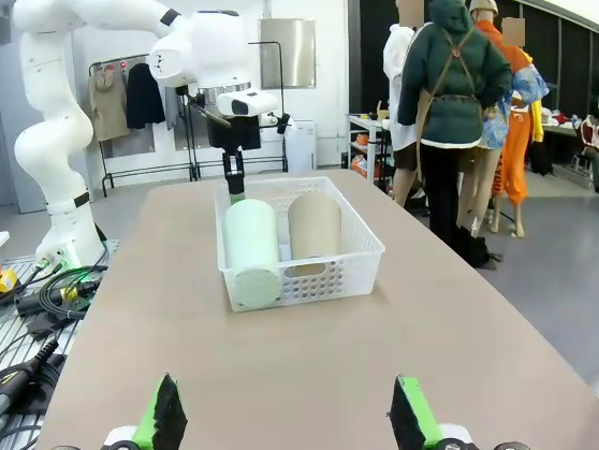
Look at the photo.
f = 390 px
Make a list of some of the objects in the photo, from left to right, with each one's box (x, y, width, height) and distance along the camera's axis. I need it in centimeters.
1. black clothes rack: [88, 54, 107, 144]; 384.7 cm
2. beige jacket: [89, 69, 41, 73]; 331.1 cm
3. silver metal panel: [173, 100, 37, 50]; 375.8 cm
4. white plastic basket: [216, 177, 169, 134]; 49.6 cm
5. light green cylinder: [223, 199, 59, 109]; 51.7 cm
6. silver metal panel: [260, 18, 57, 71]; 350.1 cm
7. white cabinet: [286, 120, 32, 54]; 391.5 cm
8. beige cylinder: [288, 192, 53, 84]; 54.7 cm
9. mannequin: [383, 24, 35, 183]; 215.8 cm
10. mannequin: [457, 0, 45, 237]; 208.2 cm
11. mannequin: [491, 101, 53, 137]; 240.2 cm

